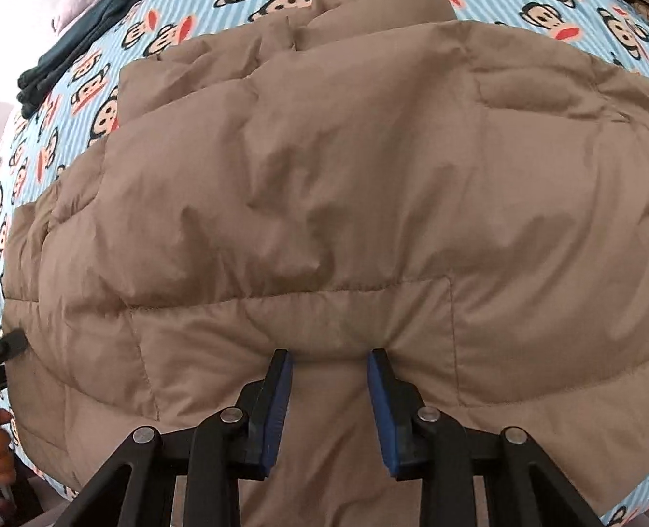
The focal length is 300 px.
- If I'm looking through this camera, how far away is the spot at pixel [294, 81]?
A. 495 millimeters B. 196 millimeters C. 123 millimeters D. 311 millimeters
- C
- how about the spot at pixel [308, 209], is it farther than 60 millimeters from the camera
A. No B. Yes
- B
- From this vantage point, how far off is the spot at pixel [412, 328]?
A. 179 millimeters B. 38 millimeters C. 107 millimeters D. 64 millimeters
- C
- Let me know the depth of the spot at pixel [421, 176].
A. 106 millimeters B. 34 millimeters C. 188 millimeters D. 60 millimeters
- A
